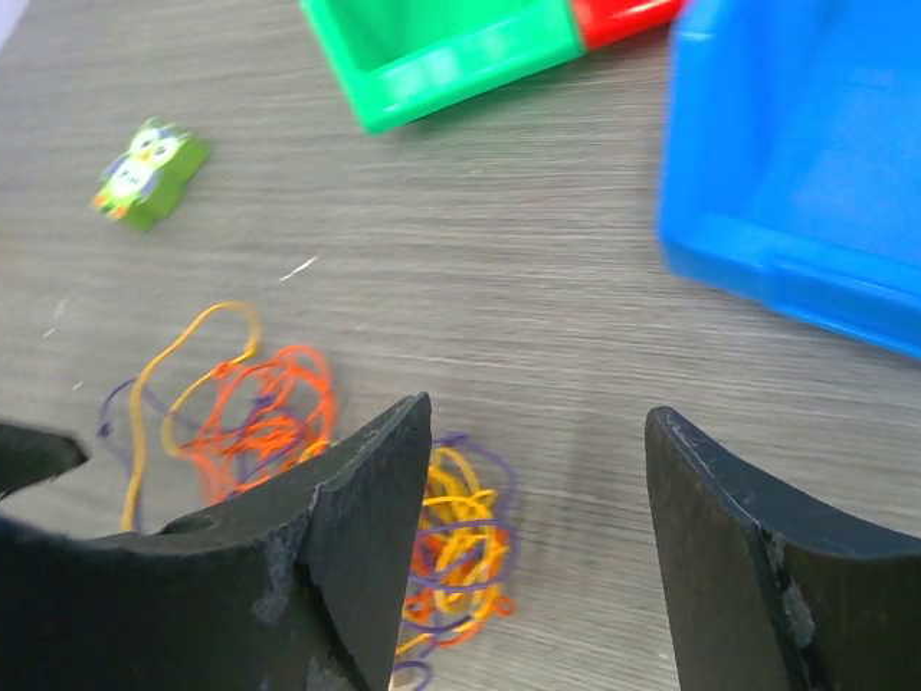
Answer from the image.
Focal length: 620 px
Operator: How wide does the small green owl block at (143,179) measure, in m?
Robot: 0.070 meters
Operator: How far off is the blue bin at (910,154) from whoever took this picture, in m?
Robot: 0.255 meters
Operator: Can you measure the blue bin at (910,154) to the small green owl block at (143,179), in m?
Robot: 0.426 meters
Operator: What depth would a depth sensor at the camera report for the small green owl block at (143,179), in m?
Robot: 0.388 meters
